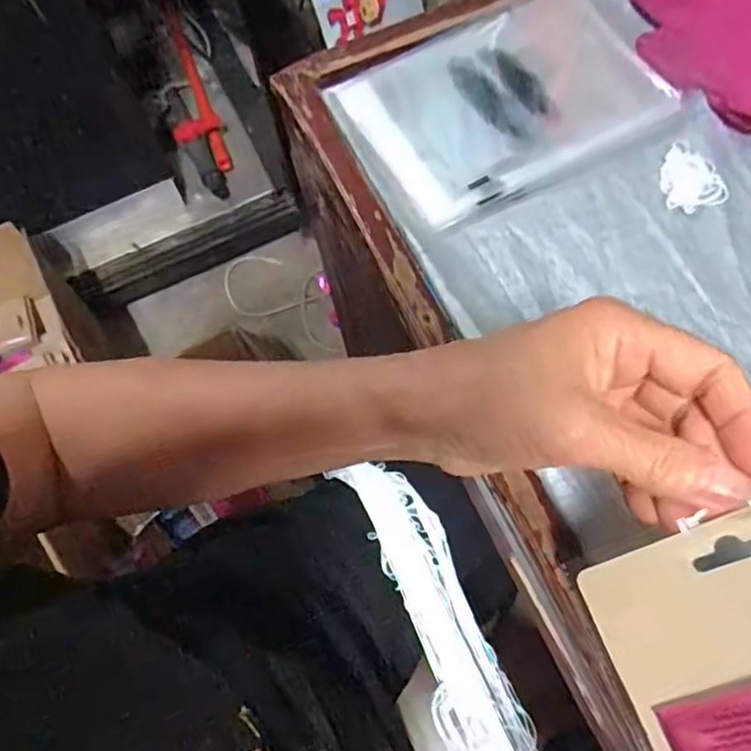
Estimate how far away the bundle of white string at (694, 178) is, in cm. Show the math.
Edge pixels: (686, 142), (686, 215)
True size ≈ 4.7 cm
Apparent size = 215 - 142 = 73 px
Focal length ≈ 620 px
Depth = focal length × true size / apparent size = 620 × 4.7 / 73 = 39.9 cm
